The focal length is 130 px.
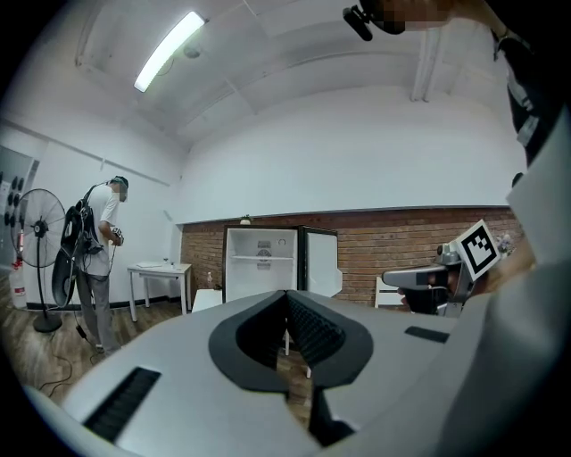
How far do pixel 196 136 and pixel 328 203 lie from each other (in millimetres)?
2772

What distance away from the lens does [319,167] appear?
1188 mm

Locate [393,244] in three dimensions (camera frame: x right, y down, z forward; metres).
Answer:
(0.944, 0.151, 0.977)

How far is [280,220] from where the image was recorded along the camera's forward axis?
1410mm

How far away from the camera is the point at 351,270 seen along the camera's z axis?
3.568ft

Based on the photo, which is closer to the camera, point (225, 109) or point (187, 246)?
point (225, 109)

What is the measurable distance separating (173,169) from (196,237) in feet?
4.83

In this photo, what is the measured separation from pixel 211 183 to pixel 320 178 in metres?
1.55

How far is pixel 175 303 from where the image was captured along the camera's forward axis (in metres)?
1.86

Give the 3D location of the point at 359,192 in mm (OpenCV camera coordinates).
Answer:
(623, -290, 1031)

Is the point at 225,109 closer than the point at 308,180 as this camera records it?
No

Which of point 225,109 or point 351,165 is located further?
point 225,109

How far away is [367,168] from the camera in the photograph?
1.02m

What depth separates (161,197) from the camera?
1.88 metres

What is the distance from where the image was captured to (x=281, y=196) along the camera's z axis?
4.282ft

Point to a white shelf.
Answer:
[260, 258]

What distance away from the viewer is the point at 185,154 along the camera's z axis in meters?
2.22

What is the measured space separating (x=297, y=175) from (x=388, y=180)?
2.714 ft
